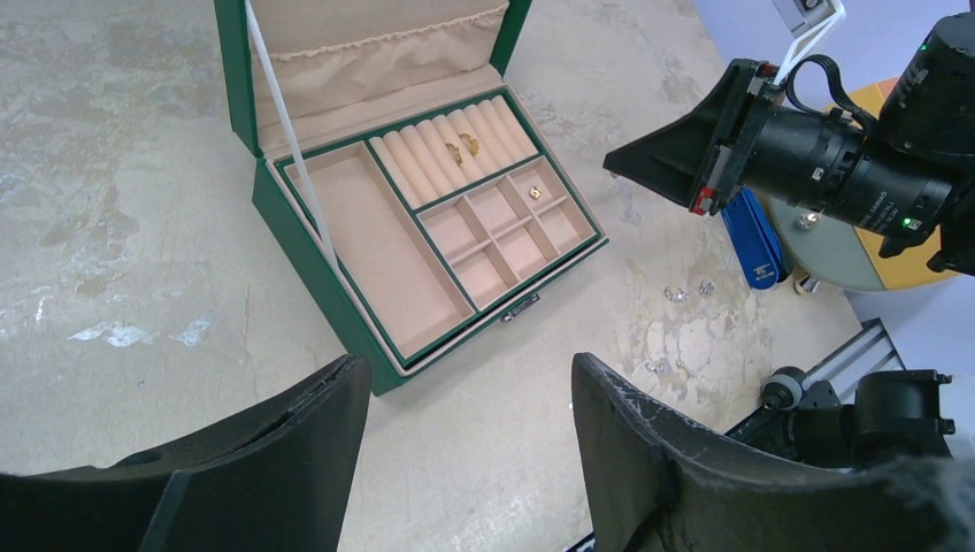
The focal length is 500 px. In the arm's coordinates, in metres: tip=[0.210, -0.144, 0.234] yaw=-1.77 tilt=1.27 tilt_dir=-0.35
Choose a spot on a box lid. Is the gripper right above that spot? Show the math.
Box lid: at (343, 63)
Spot straight below the gripper: (333, 435)
Gap right in the picture: about -0.042 m, ignoring height (the point only appears right of the landing spot because of the viewpoint)
Gap up in the picture: about 0.217 m
Picture right, in the arm's axes = (cos(yaw), sin(yaw)) = (cos(-1.77), sin(-1.77)) = (-0.198, -0.980)
Picture up, in the arm's axes = (-sin(yaw), cos(yaw)) = (0.980, -0.198)
Move = gap right * picture right + gap up * picture up = -0.042 * (-0.198, -0.980) + 0.217 * (0.980, -0.198) = (0.221, -0.002) m
Target = tip + move = (0.210, -0.144) + (0.221, -0.002) = (0.431, -0.146) m
Distance to move = sqrt(0.221^2 + (-0.002)^2) = 0.221 m
Lined up (within 0.02 m)? 0.221 >= 0.02, so no
